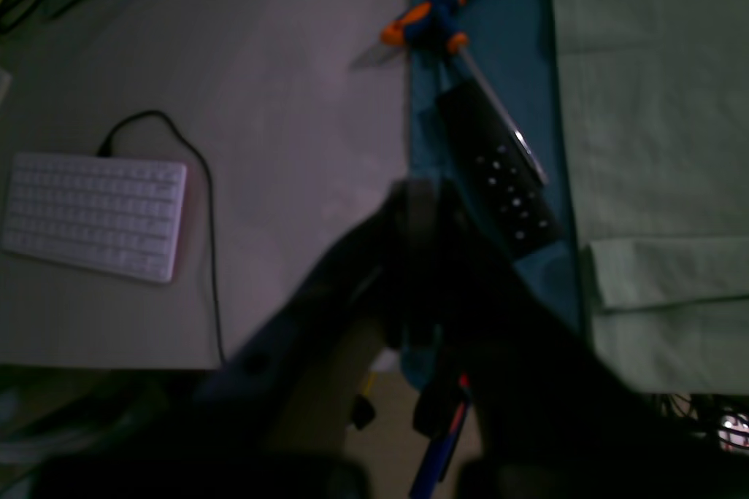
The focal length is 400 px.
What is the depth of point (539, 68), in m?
0.323
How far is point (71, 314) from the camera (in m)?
0.450
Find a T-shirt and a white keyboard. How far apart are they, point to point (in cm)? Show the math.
T-shirt: at (714, 155), depth ≈ 27.3 cm
White keyboard: at (93, 215), depth ≈ 43.3 cm
Offset across the image ≈ 56.5 cm
Depth offset = 43.3 - 27.3 = 16.0 cm
Distance = √(offset across the image² + depth offset²) = √(56.5² + 16.0²) = 58.7 cm
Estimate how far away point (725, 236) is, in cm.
26.3
